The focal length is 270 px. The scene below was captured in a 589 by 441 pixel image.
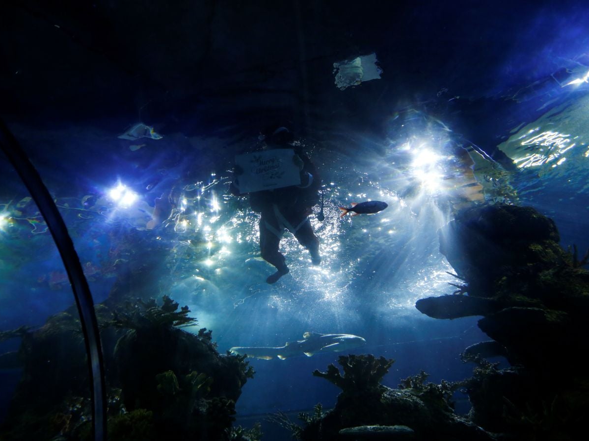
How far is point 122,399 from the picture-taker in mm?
5148

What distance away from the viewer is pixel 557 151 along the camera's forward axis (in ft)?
31.4

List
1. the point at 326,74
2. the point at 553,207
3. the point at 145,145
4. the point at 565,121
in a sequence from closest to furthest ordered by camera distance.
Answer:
the point at 326,74
the point at 145,145
the point at 565,121
the point at 553,207

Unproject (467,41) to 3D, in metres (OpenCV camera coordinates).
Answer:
(3.14, -3.25, 4.84)

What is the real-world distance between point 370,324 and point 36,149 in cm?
3290

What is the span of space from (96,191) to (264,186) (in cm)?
604

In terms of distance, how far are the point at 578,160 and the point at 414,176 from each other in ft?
23.8

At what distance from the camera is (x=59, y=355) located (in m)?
8.63

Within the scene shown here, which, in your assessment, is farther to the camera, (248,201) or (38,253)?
(38,253)

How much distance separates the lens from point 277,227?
22.2 feet

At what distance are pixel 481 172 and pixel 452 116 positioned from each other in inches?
148

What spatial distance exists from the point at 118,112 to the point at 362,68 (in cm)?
484

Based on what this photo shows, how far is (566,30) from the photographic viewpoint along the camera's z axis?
194 inches

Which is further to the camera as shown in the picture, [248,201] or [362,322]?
[362,322]

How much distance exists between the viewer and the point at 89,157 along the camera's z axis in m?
6.42

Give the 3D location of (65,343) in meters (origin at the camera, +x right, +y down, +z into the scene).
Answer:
(-7.57, 4.07, 8.80)

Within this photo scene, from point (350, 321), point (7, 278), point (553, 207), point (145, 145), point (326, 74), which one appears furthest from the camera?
point (350, 321)

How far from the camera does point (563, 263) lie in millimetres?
6388

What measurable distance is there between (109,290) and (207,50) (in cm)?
1867

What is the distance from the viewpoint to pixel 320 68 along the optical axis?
489 cm

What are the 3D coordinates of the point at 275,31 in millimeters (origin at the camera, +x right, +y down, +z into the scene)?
(-295, -2968, 4168)

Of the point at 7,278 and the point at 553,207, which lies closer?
the point at 553,207

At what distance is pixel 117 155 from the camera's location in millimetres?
6477
